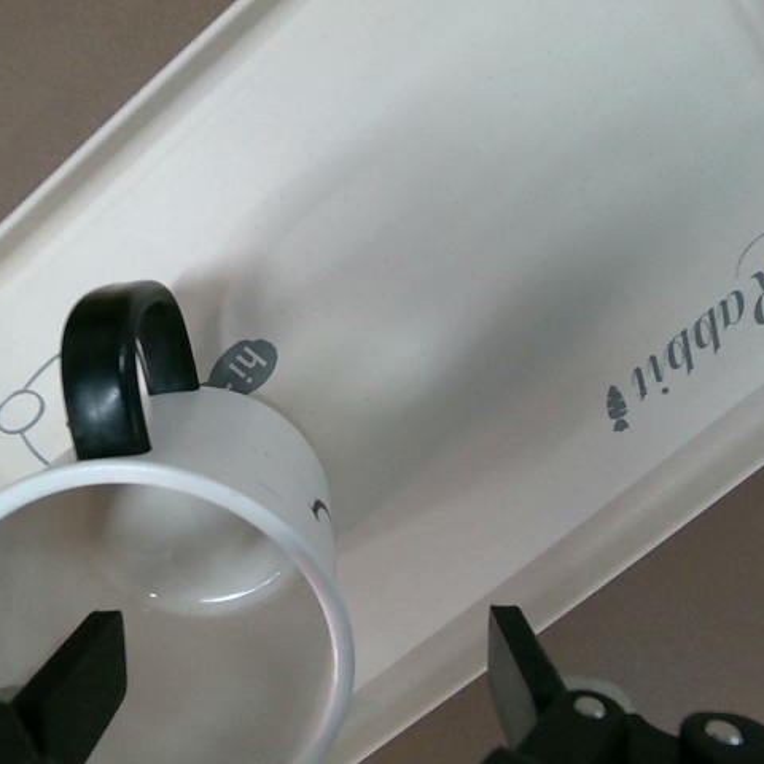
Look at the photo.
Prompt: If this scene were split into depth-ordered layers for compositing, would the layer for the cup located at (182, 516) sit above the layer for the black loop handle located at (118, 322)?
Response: no

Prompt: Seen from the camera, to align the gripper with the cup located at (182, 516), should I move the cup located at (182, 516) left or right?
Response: right

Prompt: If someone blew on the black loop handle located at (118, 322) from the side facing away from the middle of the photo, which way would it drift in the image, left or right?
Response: right

